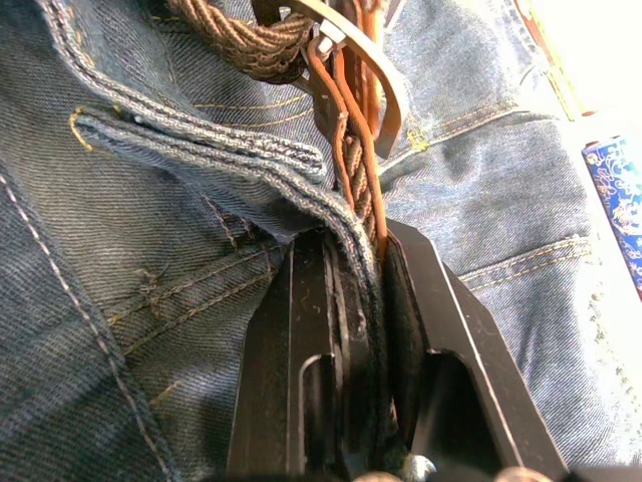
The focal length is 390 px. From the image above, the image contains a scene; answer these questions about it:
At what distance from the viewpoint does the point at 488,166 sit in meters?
0.203

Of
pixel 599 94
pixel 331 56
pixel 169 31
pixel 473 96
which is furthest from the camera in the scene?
pixel 599 94

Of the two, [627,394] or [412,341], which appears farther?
[627,394]

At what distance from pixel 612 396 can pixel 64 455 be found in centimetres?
20.6

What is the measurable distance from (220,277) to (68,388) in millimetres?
42

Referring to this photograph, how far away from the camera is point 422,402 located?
0.060m

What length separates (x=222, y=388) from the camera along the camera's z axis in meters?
0.093

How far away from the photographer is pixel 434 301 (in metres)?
0.063

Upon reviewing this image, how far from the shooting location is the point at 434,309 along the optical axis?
6.2 cm

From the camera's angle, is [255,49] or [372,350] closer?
[372,350]

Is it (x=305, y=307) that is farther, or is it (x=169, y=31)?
(x=169, y=31)

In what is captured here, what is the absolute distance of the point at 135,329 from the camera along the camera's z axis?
9.0cm

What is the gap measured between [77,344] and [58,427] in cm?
1.6

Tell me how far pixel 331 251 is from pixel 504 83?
0.221 meters

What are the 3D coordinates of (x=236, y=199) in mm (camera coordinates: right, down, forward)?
(-17, -8, 81)

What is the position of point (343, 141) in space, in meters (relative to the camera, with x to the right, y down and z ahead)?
(0.005, -0.019, 0.080)

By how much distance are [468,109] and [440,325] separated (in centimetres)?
19.2

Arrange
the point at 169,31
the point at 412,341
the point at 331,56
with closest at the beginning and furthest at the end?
the point at 412,341 → the point at 331,56 → the point at 169,31

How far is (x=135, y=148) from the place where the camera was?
0.236ft

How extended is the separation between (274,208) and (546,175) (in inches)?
7.02

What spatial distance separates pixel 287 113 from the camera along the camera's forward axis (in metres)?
0.145

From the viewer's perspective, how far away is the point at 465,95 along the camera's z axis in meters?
0.224

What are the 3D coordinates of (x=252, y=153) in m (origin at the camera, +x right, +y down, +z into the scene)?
(-0.012, -0.015, 0.071)
